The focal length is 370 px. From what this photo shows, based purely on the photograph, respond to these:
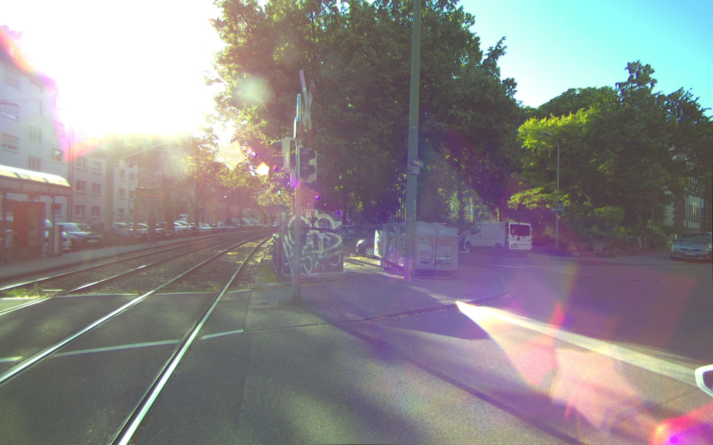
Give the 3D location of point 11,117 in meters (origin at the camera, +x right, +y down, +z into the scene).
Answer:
(-31.20, -9.28, 32.81)

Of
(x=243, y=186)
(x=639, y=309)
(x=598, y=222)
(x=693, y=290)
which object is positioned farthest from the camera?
(x=243, y=186)

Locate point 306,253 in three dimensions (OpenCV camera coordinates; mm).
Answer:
(-1383, 713, 9664)

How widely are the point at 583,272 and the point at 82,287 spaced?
14.0 m

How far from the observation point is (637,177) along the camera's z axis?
84.1 ft

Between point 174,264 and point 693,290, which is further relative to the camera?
point 174,264

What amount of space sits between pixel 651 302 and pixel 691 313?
964 mm

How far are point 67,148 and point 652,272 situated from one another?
5179cm

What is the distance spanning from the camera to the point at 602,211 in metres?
26.2

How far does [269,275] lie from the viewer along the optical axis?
365 inches

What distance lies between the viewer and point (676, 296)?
8.01 meters

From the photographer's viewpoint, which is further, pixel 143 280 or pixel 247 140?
pixel 247 140

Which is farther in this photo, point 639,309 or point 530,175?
point 530,175

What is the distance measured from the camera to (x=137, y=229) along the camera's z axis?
79.5 ft

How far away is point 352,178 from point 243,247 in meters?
16.8

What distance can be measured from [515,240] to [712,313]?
1476 centimetres

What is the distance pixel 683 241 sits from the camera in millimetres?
20761

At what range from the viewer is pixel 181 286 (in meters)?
8.23

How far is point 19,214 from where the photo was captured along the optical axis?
41.4ft

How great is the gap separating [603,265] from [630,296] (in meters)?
7.71

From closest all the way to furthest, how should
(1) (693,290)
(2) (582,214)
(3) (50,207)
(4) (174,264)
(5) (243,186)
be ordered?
(1) (693,290) < (4) (174,264) < (2) (582,214) < (3) (50,207) < (5) (243,186)

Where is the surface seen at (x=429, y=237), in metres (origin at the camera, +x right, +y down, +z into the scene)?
(2.01, 0.35, 10.52)

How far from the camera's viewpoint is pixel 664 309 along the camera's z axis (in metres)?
6.70
